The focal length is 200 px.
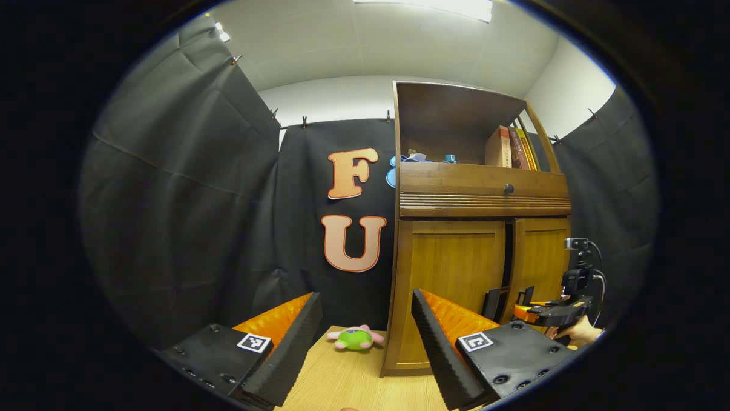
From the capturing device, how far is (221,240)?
0.581 metres

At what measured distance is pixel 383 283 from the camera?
90.3 cm

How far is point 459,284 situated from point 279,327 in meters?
0.427

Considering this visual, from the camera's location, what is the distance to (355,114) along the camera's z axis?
4.088 feet

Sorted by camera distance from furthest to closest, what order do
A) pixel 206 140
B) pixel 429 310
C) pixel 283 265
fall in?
1. pixel 283 265
2. pixel 206 140
3. pixel 429 310

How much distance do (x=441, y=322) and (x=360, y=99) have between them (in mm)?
2299

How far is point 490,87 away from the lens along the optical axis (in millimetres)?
1779

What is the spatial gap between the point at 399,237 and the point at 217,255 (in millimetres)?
651

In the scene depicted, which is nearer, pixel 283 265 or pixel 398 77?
pixel 283 265

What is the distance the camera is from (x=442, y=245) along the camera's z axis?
0.412 metres

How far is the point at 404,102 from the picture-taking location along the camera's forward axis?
0.732 metres

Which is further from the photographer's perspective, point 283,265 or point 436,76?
point 436,76

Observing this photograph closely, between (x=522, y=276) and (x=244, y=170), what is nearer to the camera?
(x=522, y=276)

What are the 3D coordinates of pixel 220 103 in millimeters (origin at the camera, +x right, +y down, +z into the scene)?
(-593, -476, 516)

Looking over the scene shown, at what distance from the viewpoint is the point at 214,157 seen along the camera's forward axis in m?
0.553

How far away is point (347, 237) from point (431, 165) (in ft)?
2.104

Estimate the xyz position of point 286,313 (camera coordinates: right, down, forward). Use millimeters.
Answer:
(-53, 82, 104)

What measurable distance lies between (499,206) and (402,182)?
0.260 m

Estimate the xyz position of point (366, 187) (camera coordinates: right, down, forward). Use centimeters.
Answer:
(0.8, -10.6, 101.0)

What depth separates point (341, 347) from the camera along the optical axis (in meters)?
0.557

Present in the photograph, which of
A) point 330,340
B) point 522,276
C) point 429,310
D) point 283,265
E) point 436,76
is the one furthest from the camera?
point 436,76

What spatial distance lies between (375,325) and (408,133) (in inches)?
45.87

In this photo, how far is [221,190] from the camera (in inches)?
23.82
